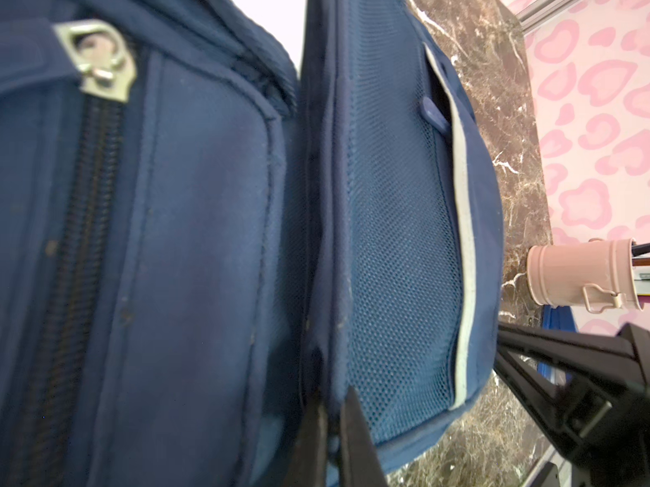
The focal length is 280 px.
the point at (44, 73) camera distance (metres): 0.064
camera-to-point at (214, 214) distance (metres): 0.079
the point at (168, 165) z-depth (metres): 0.075
